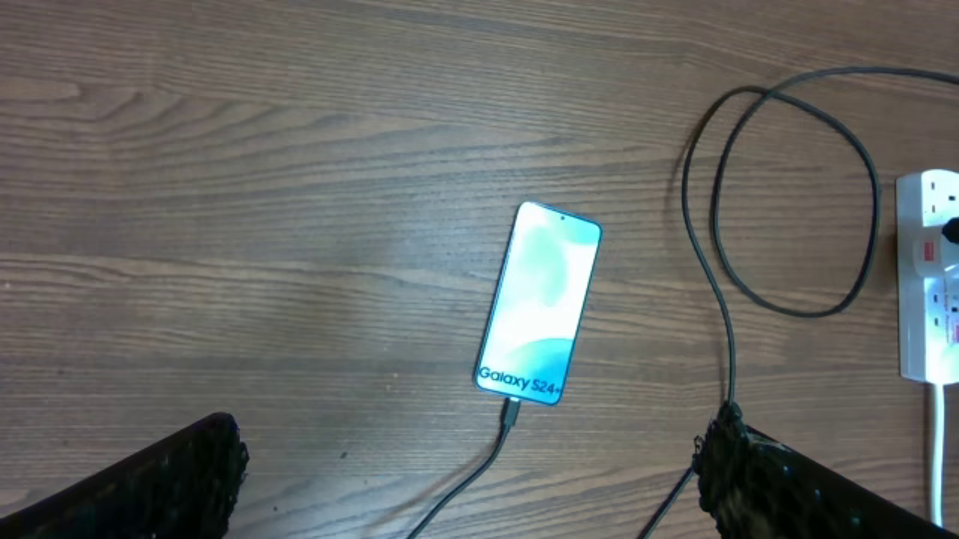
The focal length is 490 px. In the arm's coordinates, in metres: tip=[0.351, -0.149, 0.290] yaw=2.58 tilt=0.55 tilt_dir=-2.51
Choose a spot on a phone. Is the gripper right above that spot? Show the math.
Phone: pixel (555, 241)
Going straight down, the gripper lands at: (394, 331)
Error right in the picture ≈ 0.129 m
Error up in the picture ≈ 0.074 m
Picture right, in the arm's axes = (cos(yaw), sin(yaw)) = (cos(2.58), sin(2.58)) = (-0.846, 0.533)
Picture up, in the arm's axes = (-sin(yaw), cos(yaw)) = (-0.533, -0.846)
Move = error right × picture right + error up × picture up = 0.129 × (-0.846, 0.533) + 0.074 × (-0.533, -0.846) = (-0.149, 0.006) m
Target = tip + move = (0.351, -0.149) + (-0.149, 0.006) = (0.202, -0.143) m
Length of the move = √((-0.149)² + 0.006²) = 0.149 m
Lined up (within 0.02 m)? 0.149 ≥ 0.02, so no
